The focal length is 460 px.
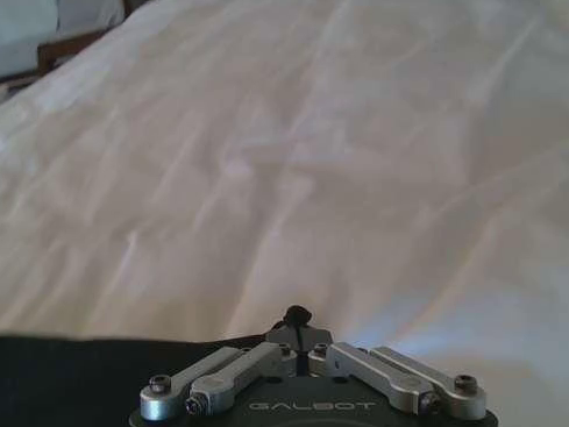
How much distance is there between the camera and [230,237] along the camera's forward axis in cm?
33.6

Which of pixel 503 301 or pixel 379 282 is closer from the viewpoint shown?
pixel 503 301

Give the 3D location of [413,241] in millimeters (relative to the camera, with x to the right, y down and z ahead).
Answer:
(75, 16, 264)

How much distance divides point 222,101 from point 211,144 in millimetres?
96

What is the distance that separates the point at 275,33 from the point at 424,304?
608 mm

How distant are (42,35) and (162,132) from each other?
3650mm

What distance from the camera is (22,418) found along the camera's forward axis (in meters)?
0.214

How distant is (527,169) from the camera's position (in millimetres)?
302

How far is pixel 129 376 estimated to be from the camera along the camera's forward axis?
0.733ft

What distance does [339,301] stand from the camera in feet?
0.801

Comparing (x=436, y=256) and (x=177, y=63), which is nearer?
(x=436, y=256)

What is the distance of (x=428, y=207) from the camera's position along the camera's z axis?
294 mm

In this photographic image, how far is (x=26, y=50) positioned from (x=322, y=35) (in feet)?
10.664

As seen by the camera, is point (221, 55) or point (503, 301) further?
point (221, 55)

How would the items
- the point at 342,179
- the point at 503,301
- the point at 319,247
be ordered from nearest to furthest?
the point at 503,301 < the point at 319,247 < the point at 342,179

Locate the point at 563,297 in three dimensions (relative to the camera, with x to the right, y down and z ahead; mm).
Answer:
(125, 38, 203)

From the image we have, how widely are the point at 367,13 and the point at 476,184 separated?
1.455ft

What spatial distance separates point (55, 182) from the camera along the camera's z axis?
48.3 cm

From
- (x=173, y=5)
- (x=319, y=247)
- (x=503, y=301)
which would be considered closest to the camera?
(x=503, y=301)

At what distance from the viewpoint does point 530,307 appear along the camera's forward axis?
0.671 ft

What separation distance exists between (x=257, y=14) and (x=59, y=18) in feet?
10.894

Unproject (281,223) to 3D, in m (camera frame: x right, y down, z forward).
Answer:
(-0.003, 0.008, 0.333)

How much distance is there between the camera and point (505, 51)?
0.460m
